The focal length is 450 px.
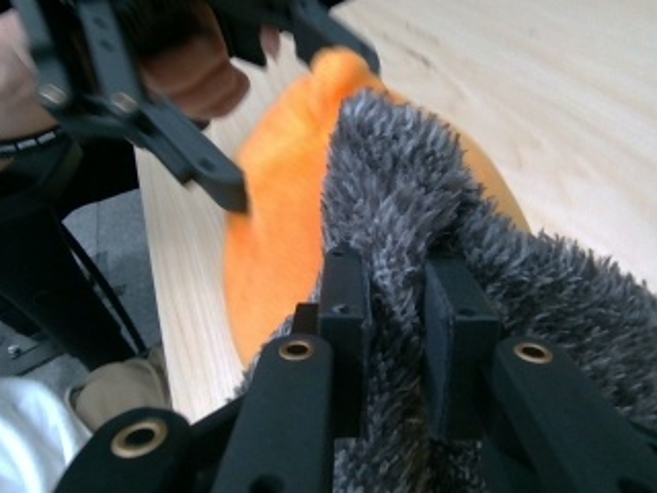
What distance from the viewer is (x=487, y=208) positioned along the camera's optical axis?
3.64 inches

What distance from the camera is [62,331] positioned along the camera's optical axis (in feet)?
1.614

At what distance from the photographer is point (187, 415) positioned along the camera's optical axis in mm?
229

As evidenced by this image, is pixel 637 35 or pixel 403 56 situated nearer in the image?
pixel 637 35

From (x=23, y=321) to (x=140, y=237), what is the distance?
0.408 metres

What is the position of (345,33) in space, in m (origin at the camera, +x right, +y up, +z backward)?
(0.006, 0.073, -0.153)

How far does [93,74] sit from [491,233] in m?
0.149

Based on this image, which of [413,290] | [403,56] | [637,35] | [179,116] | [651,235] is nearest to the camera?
[413,290]

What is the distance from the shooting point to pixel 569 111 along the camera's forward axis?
28.3 centimetres

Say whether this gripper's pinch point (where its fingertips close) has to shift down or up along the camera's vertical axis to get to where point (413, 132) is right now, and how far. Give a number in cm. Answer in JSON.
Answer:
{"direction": "up", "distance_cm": 3.0}

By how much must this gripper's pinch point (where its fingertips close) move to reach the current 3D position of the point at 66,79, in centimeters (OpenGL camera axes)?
(-9.8, 6.1, -3.5)

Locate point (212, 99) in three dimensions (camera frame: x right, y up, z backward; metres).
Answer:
(-0.055, 0.070, -0.214)

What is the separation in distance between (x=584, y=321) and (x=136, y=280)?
4.745 feet

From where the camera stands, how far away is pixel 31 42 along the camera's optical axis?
14.9 cm

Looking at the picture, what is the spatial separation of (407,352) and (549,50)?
0.338 m

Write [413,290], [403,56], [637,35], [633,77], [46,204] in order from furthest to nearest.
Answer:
[403,56] → [46,204] → [637,35] → [633,77] → [413,290]

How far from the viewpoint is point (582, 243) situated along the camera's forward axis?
0.721 ft

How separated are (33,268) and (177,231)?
0.193m

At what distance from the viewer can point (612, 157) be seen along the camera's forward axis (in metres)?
0.249

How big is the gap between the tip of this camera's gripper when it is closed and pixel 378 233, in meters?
0.028

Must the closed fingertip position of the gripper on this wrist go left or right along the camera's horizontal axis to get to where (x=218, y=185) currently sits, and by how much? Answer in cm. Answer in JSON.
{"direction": "left", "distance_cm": 4.6}

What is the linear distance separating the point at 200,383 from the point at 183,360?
0.020 metres

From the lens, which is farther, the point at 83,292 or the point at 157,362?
the point at 83,292

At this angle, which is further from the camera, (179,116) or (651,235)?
(651,235)

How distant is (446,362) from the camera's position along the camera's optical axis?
69 millimetres

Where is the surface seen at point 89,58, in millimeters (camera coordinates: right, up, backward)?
(-87, 68, -164)

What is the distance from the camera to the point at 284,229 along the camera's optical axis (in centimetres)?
11.6
